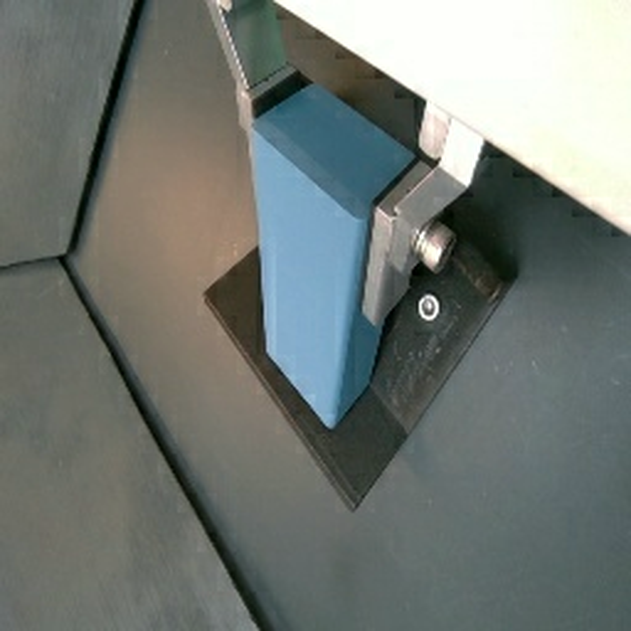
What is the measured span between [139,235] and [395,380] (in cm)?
21.9

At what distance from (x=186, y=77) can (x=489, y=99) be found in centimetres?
24.6

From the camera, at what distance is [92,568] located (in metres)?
0.263

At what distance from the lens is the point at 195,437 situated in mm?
285

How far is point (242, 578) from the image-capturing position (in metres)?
0.271

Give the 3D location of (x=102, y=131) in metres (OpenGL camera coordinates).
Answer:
(-0.171, 0.114, -0.316)

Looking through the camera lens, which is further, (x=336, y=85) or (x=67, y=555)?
(x=67, y=555)

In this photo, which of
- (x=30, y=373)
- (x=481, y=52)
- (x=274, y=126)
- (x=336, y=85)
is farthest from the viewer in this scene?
(x=30, y=373)

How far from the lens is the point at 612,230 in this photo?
152mm

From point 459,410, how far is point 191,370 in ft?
0.612

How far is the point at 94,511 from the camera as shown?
0.906 feet

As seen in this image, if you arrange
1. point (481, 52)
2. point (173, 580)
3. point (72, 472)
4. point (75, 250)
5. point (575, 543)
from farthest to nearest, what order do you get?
point (75, 250) > point (72, 472) > point (173, 580) > point (575, 543) > point (481, 52)

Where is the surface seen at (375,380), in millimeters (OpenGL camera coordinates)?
(35, -26, -201)

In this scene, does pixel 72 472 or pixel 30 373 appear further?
pixel 30 373

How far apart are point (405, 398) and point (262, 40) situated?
136 mm

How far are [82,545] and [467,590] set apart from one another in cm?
25.1

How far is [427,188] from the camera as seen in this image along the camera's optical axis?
0.107m

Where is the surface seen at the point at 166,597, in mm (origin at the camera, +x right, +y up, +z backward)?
(-96, -143, -257)

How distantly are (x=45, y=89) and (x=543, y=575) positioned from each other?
395 millimetres

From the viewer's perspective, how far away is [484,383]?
180mm

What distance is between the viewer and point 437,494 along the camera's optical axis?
0.640ft

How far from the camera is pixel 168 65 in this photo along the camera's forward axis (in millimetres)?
272

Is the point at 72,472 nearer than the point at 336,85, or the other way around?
the point at 336,85
